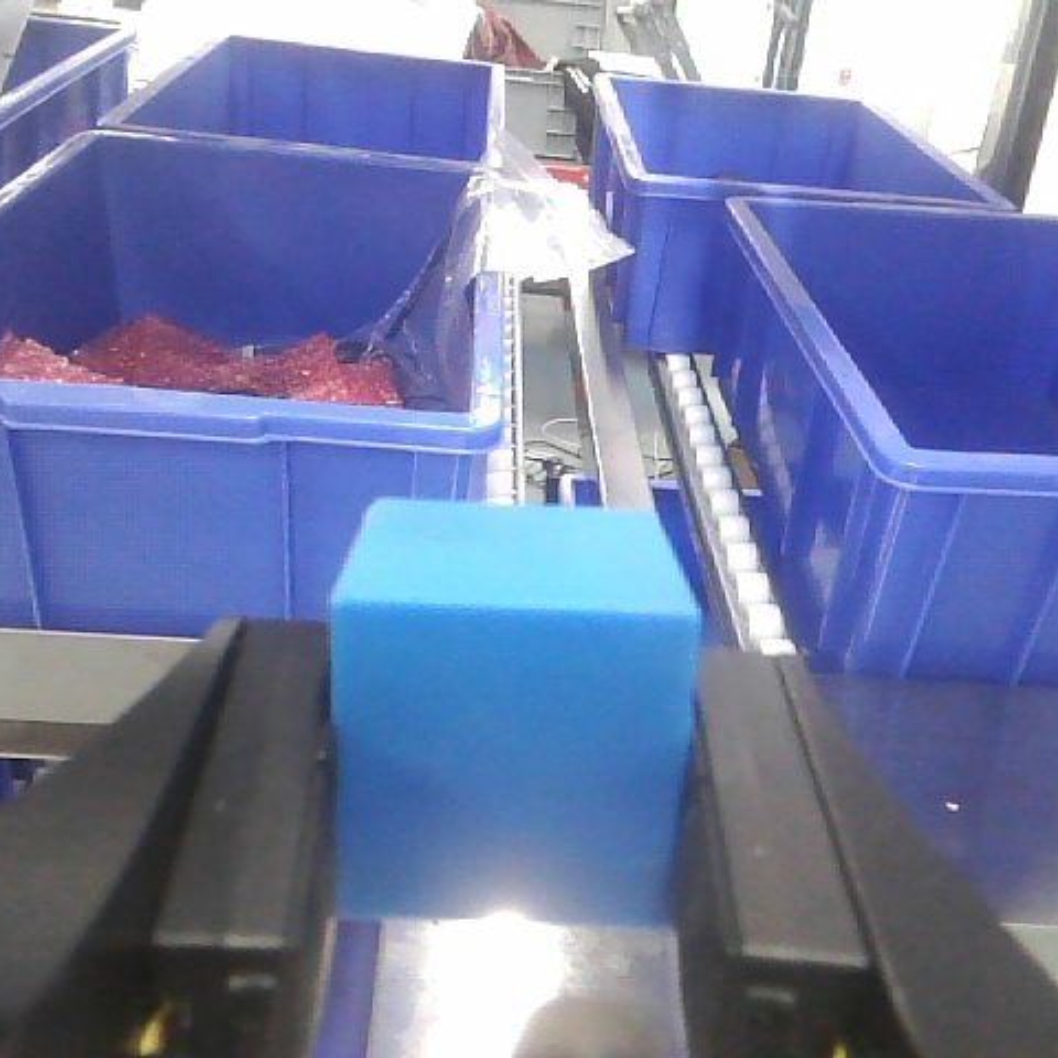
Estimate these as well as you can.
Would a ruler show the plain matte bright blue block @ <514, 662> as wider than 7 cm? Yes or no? no
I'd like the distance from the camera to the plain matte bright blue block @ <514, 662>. about 9.8 cm
